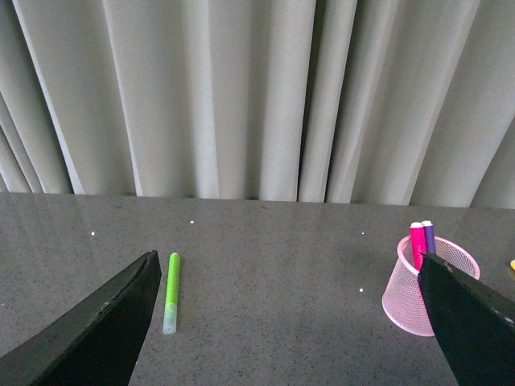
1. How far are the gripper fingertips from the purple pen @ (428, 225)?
326 mm
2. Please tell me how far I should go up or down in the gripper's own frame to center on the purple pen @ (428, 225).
down by 142 mm
